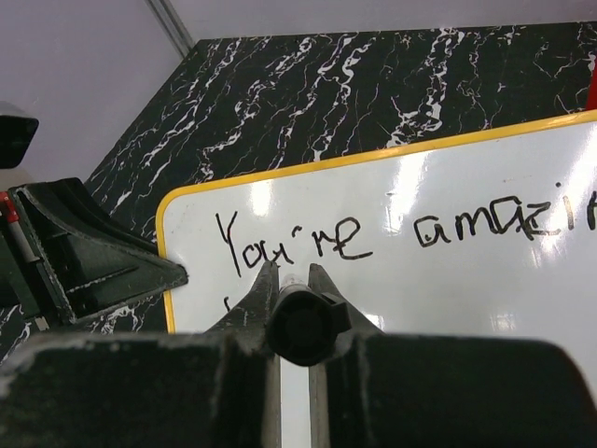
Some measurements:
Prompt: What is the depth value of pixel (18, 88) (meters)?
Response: 0.533 meters.

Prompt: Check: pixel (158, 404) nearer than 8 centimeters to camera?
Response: Yes.

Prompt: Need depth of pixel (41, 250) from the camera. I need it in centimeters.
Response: 23.9 centimeters.

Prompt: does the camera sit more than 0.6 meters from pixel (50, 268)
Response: No.

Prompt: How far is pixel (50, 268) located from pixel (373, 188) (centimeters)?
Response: 21.9 centimeters.

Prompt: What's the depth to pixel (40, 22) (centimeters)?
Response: 54.4 centimeters.

